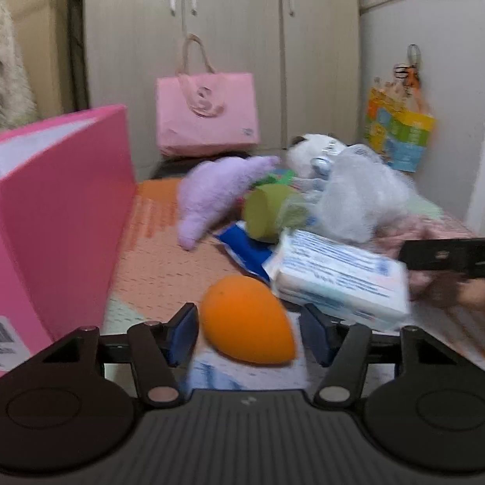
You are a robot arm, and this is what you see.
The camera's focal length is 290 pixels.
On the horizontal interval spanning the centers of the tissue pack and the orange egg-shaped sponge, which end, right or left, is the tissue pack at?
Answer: right
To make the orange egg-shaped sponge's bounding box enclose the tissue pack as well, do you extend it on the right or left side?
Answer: right
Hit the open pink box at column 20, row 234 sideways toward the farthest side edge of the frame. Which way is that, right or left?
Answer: right
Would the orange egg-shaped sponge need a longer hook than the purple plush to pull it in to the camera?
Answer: no
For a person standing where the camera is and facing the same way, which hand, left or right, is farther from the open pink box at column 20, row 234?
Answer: right
